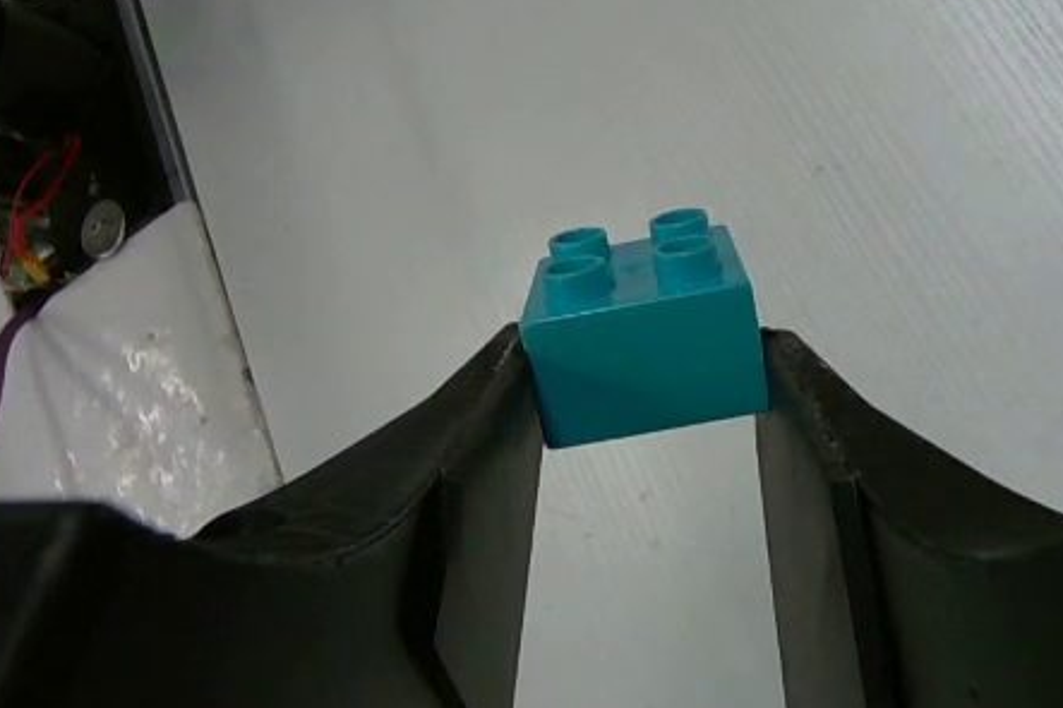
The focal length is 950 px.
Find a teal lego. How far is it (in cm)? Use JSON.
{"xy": [639, 332], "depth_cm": 12.7}
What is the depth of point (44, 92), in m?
0.459
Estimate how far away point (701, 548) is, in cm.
33.1
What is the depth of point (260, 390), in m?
0.418
